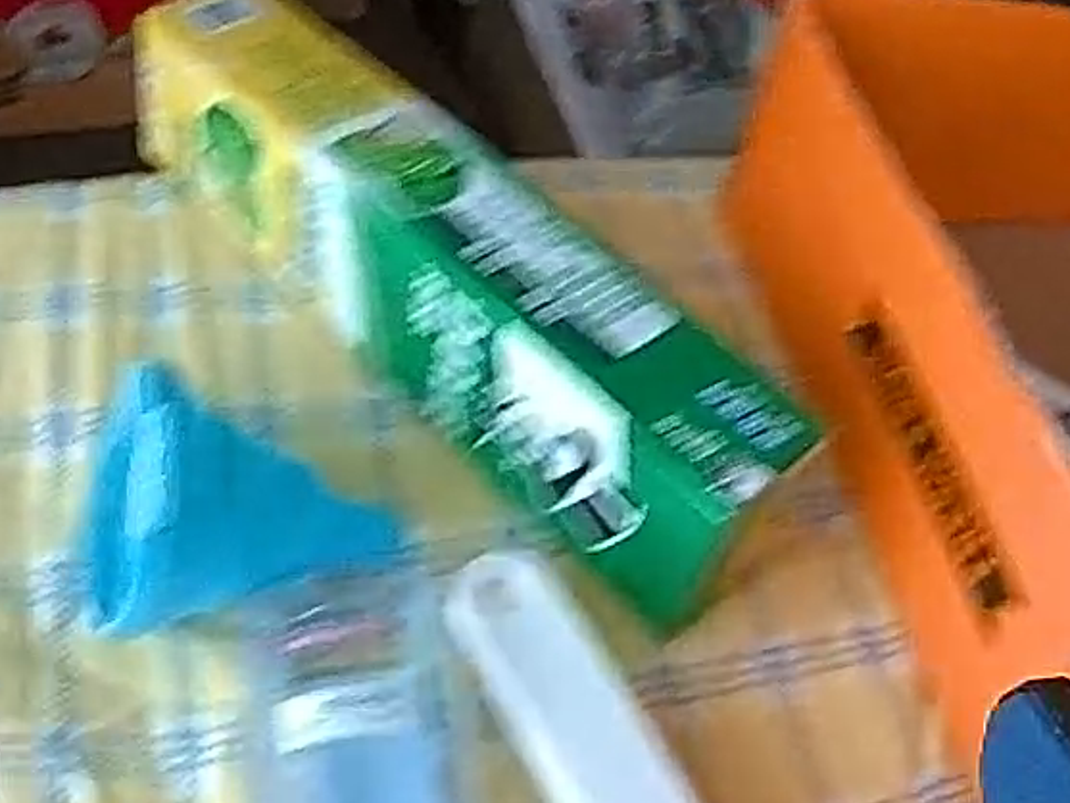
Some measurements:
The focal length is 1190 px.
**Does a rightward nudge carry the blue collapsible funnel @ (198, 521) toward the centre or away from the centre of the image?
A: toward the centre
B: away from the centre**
A

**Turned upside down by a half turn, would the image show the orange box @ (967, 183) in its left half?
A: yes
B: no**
A

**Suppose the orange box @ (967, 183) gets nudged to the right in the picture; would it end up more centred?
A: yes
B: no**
B

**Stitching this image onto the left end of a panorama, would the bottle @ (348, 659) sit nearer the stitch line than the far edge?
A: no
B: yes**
A

